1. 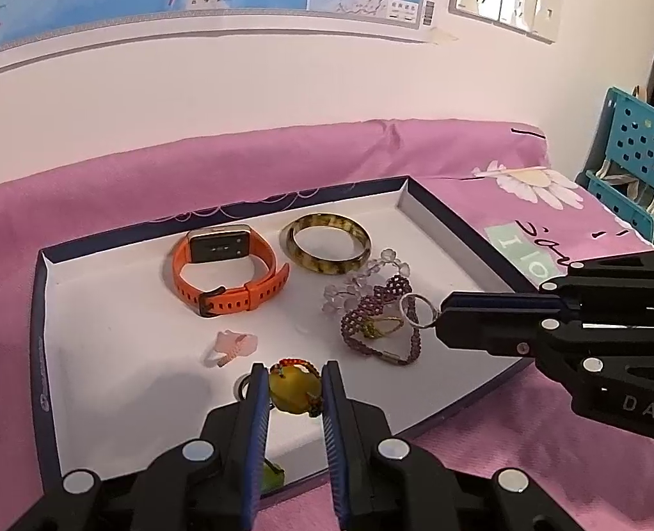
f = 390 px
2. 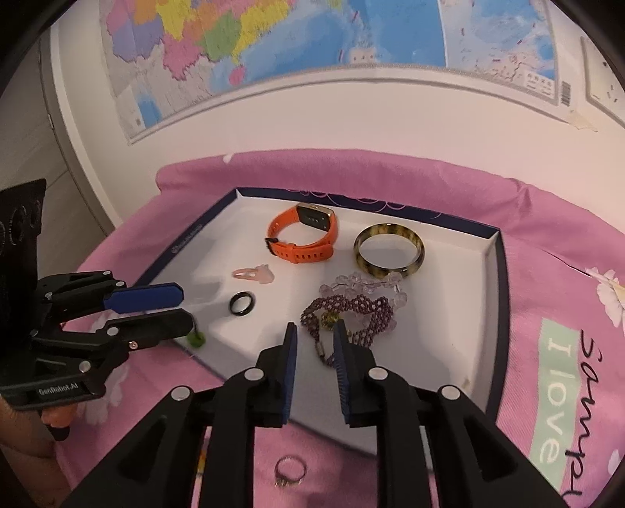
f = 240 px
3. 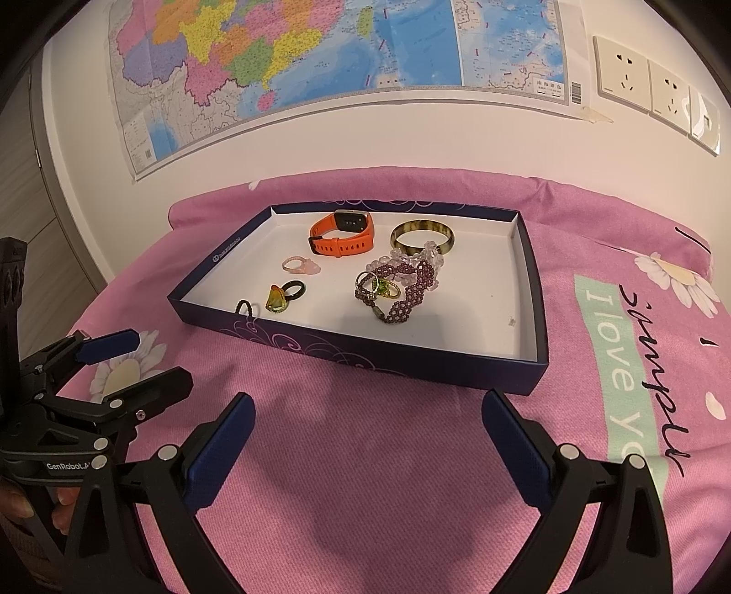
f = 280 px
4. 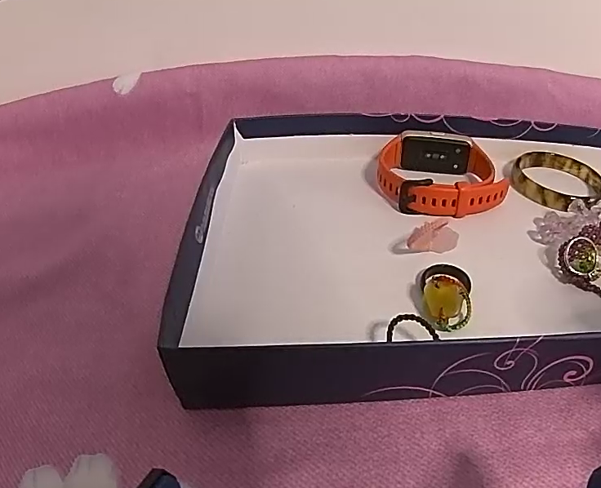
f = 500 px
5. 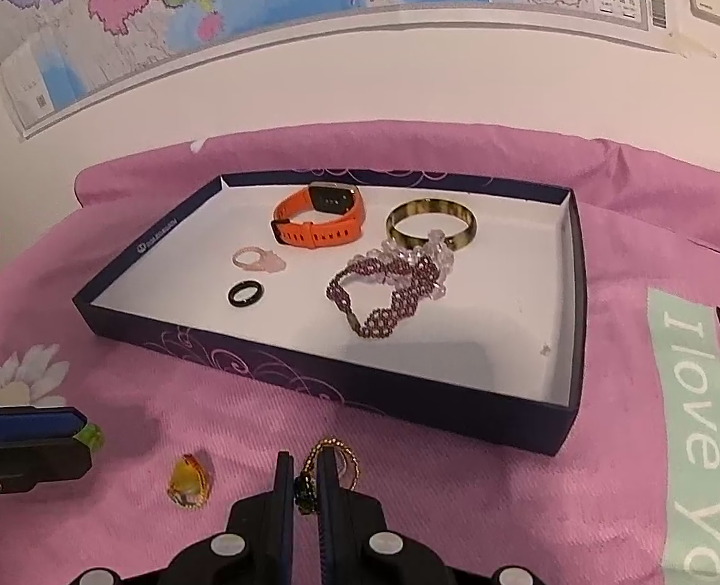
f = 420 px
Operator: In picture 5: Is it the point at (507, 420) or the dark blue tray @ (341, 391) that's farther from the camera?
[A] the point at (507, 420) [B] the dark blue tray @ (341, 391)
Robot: B
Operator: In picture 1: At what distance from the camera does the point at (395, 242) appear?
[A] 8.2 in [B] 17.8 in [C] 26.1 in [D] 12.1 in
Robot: D
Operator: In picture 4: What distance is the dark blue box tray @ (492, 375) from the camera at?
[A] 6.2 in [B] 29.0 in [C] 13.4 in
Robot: A
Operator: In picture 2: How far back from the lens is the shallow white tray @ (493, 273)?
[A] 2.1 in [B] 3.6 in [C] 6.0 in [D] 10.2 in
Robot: C
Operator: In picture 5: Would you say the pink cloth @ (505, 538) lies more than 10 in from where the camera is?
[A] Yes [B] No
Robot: B
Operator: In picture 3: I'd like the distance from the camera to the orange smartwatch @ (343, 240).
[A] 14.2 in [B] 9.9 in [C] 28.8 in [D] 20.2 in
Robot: B
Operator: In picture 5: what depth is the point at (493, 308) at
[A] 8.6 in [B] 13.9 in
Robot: A
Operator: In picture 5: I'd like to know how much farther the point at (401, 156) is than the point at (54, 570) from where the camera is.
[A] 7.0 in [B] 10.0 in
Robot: B
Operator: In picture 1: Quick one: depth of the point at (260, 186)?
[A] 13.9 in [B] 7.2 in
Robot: A
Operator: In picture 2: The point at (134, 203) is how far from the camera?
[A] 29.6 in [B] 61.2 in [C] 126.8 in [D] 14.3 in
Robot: A
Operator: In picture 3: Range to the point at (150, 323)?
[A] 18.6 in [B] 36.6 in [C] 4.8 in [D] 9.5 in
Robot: D
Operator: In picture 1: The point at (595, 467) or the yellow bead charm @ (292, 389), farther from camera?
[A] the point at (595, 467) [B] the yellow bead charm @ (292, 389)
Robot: A
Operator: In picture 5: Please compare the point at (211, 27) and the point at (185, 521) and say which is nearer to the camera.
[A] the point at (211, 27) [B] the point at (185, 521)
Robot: B
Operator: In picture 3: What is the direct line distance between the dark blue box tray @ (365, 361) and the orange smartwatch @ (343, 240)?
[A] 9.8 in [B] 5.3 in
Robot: B
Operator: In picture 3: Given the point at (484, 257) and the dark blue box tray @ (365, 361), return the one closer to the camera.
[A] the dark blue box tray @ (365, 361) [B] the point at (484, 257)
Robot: A
